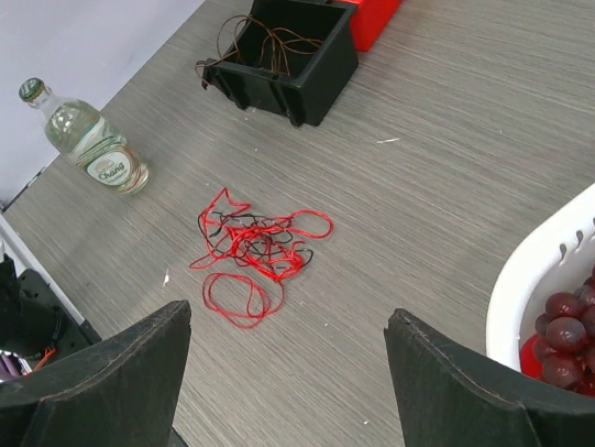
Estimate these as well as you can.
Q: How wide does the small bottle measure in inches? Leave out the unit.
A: 2.4
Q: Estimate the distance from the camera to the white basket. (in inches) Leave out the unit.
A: 9.2
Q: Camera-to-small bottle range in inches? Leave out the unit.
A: 18.4
